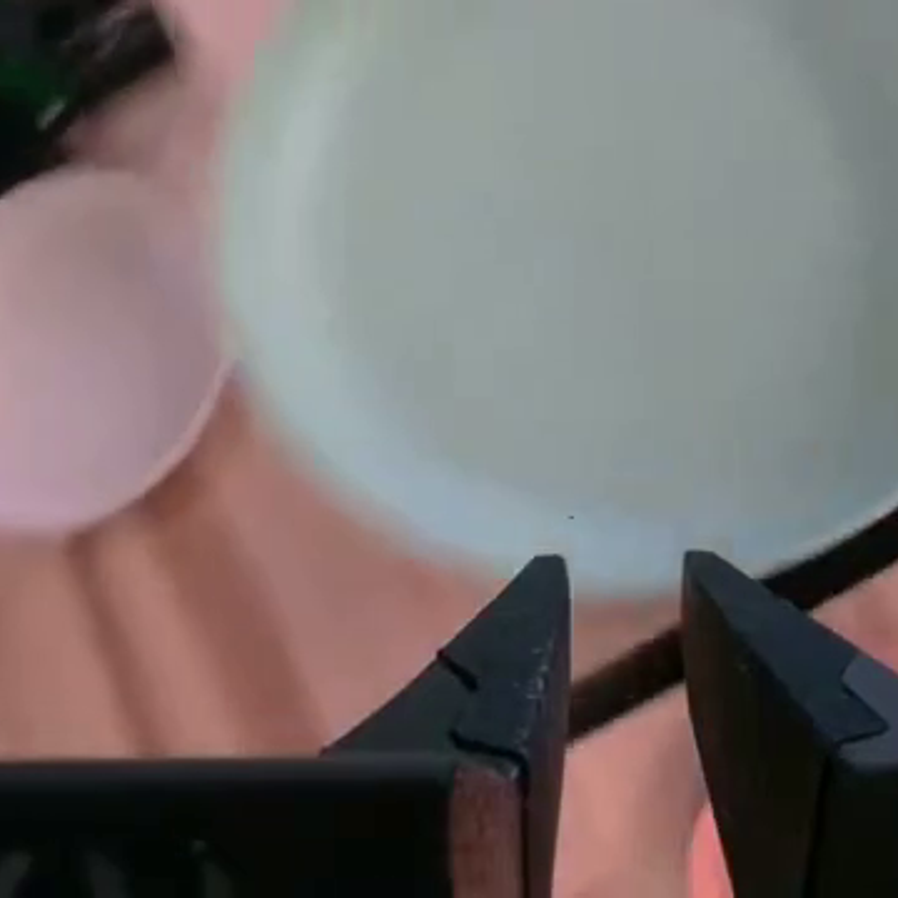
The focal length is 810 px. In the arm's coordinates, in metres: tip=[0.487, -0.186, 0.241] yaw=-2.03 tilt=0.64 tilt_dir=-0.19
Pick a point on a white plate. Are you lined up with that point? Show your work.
White plate: pixel (652, 238)
Where the gripper would land if lowered straight down: (690, 639)
Error right in the image: about 0.000 m
Error up in the image: about 0.096 m
Image right, in the arm's axes = (cos(yaw), sin(yaw)) = (cos(-2.03), sin(-2.03)) = (-0.443, -0.896)
Image up, in the arm's axes = (-sin(yaw), cos(yaw)) = (0.896, -0.443)
Move = error right * image right + error up * image up = 0.000 * (-0.443, -0.896) + 0.096 * (0.896, -0.443) = (0.086, -0.043) m
Target = tip + move = (0.487, -0.186) + (0.086, -0.043) = (0.573, -0.229) m
Length of the move = sqrt(0.086^2 + (-0.043)^2) = 0.096 m
Lined up (within 0.02 m)? 0.096 >= 0.02, so no
